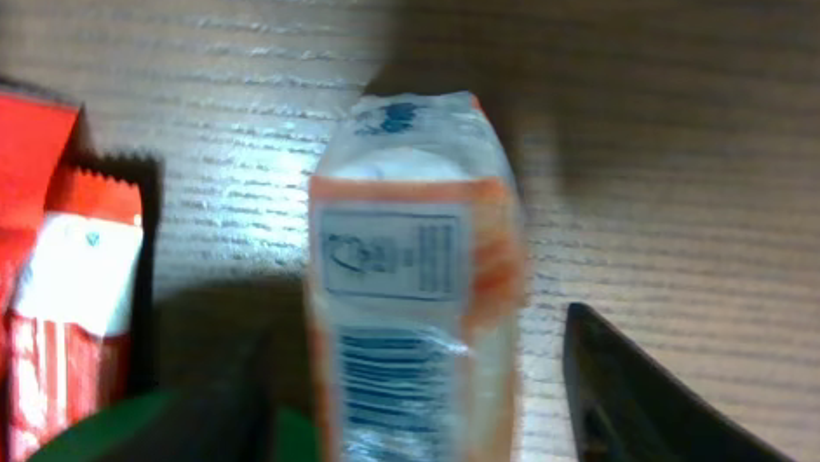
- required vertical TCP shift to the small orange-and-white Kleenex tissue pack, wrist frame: Up: 1.2 inches.
